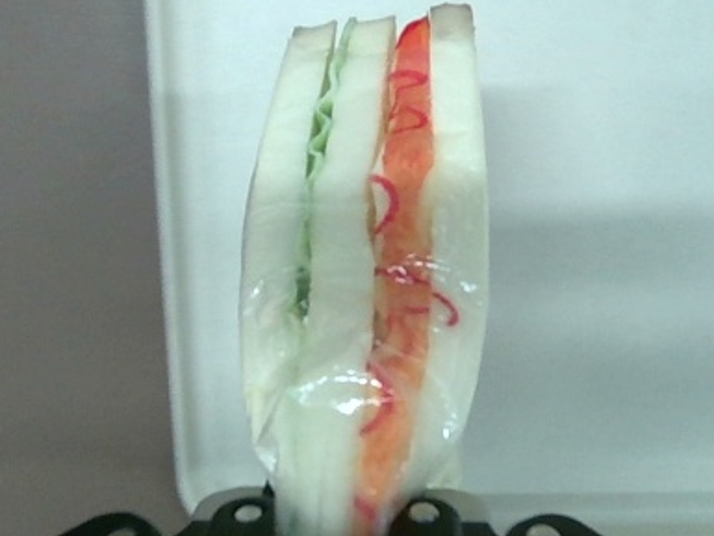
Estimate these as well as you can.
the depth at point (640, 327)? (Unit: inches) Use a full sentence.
From the lens, point (640, 327) is about 11.6 inches away.
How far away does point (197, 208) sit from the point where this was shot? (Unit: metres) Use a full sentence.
Point (197, 208) is at a depth of 0.295 metres.
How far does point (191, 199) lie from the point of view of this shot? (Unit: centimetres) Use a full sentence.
The depth of point (191, 199) is 29.5 centimetres.
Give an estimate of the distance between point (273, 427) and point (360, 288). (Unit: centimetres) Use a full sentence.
In the real scene, point (273, 427) and point (360, 288) are separated by 2.8 centimetres, point to point.
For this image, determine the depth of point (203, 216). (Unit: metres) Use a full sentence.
The z-distance from the camera to point (203, 216) is 0.296 metres.
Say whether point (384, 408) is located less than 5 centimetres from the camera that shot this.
No
